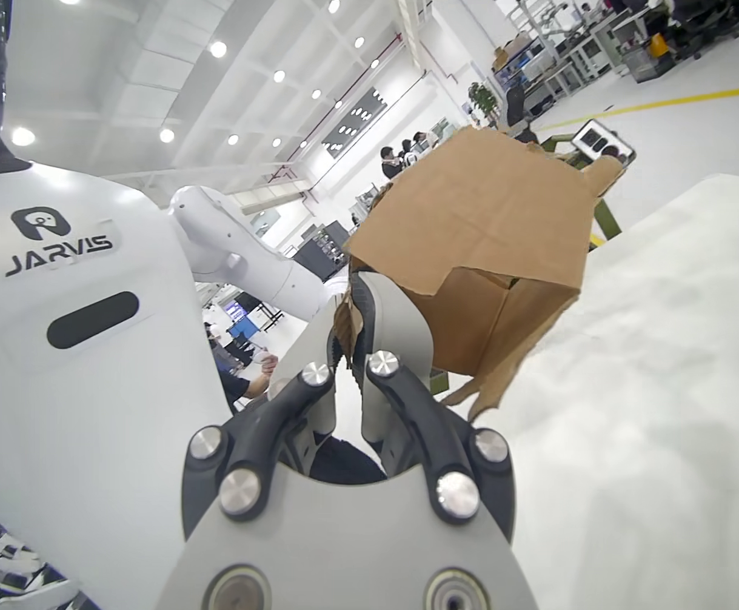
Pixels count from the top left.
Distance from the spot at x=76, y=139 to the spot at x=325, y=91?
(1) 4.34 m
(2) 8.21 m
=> (1)
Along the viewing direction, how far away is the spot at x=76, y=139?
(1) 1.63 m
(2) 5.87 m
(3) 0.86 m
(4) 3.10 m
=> (4)
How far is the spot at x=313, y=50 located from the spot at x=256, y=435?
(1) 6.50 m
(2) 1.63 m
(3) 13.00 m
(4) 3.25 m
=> (1)
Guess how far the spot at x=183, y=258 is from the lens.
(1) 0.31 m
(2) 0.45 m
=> (1)
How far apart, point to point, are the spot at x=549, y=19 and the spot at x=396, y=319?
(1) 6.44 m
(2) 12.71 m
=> (1)
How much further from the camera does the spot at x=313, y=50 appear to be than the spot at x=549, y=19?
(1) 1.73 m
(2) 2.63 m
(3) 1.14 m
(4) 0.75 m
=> (4)
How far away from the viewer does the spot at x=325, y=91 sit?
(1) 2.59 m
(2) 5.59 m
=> (2)
